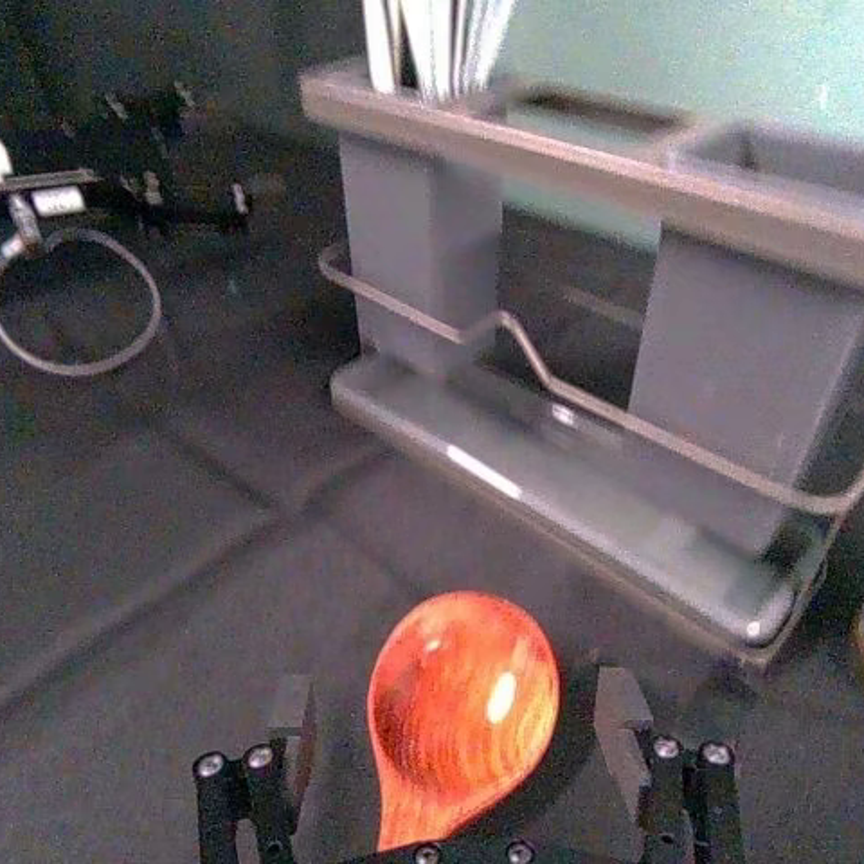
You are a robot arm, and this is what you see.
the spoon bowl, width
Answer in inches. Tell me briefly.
2.4 inches or so.
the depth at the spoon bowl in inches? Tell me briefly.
Somewhere near 9.1 inches.
